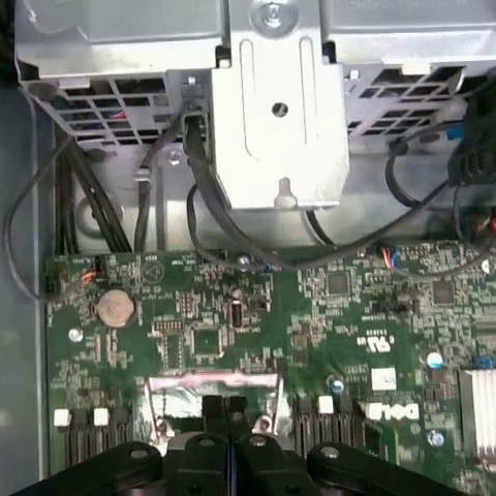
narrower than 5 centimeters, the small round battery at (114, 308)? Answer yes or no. yes
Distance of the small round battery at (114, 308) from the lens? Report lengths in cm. 22 centimeters
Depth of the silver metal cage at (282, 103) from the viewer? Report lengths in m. 0.15 meters
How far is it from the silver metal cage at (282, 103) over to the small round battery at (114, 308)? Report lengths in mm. 135 millimeters
